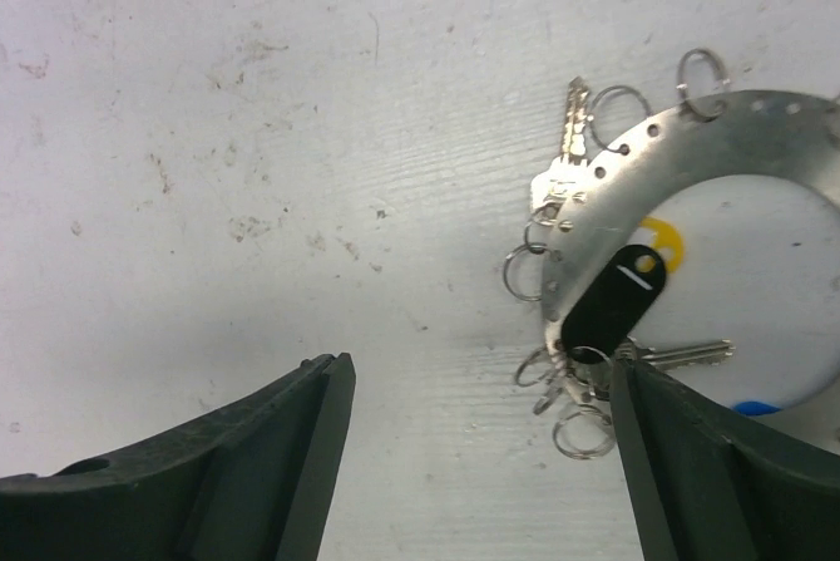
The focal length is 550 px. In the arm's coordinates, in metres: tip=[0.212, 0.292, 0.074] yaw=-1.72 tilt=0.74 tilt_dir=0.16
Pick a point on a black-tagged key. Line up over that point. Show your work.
Black-tagged key: at (626, 288)
Going straight down, the gripper lands at: (529, 317)
Gap right in the picture: about 0.037 m
Gap up in the picture: about 0.014 m
Picture right, in the arm's axes = (cos(yaw), sin(yaw)) = (cos(-1.72), sin(-1.72)) = (-0.149, -0.989)
Picture up, in the arm's axes = (-sin(yaw), cos(yaw)) = (0.989, -0.149)
Move = gap right * picture right + gap up * picture up = 0.037 * (-0.149, -0.989) + 0.014 * (0.989, -0.149) = (0.008, -0.039) m
New position = tip + move = (0.212, 0.292) + (0.008, -0.039) = (0.220, 0.253) m
Distance to move = sqrt(0.008^2 + (-0.039)^2) = 0.040 m
Lined up before the move (within 0.02 m)? 0.040 >= 0.02, so no
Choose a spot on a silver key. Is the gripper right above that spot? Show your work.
Silver key: at (556, 182)
Going straight down, the gripper lands at: (529, 317)
Gap right in the picture: about 0.009 m
Gap up in the picture: about 0.052 m
Picture right, in the arm's axes = (cos(yaw), sin(yaw)) = (cos(-1.72), sin(-1.72)) = (-0.149, -0.989)
Picture up, in the arm's axes = (-sin(yaw), cos(yaw)) = (0.989, -0.149)
Move = gap right * picture right + gap up * picture up = 0.009 * (-0.149, -0.989) + 0.052 * (0.989, -0.149) = (0.050, -0.017) m
New position = tip + move = (0.212, 0.292) + (0.050, -0.017) = (0.262, 0.275) m
Distance to move = sqrt(0.050^2 + (-0.017)^2) = 0.053 m
Lined up (within 0.02 m)? 0.053 >= 0.02, so no
